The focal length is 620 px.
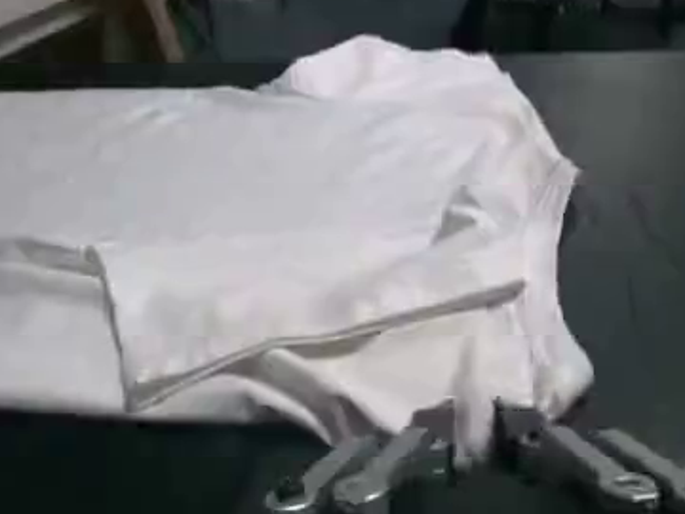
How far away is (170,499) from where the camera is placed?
231 mm

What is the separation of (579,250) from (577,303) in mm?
44

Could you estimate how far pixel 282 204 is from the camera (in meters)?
0.387

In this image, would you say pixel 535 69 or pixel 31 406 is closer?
pixel 31 406

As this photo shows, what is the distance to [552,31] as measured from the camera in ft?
4.579

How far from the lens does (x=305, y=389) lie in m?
0.222

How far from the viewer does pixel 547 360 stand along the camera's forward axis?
0.219 m

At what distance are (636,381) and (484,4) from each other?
1.443 meters

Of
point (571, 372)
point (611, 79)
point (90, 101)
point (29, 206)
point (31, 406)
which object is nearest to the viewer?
point (571, 372)

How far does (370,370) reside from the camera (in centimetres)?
22.1

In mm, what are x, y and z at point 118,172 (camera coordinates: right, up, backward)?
(-148, 57, -449)

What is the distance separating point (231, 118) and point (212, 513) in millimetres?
346

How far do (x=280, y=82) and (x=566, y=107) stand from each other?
0.800 feet

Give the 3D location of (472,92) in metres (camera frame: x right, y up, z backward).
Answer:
(0.103, 0.129, -0.479)

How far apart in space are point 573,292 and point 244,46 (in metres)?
3.643

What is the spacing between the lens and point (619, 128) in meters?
0.418

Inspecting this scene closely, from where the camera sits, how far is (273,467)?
22.7cm

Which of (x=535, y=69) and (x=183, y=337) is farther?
(x=535, y=69)

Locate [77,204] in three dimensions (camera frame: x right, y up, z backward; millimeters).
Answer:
(-161, 32, -414)

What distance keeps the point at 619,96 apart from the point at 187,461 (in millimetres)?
408

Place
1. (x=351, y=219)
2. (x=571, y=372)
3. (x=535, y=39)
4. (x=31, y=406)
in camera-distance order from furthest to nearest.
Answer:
1. (x=535, y=39)
2. (x=351, y=219)
3. (x=31, y=406)
4. (x=571, y=372)

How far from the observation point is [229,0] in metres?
4.552
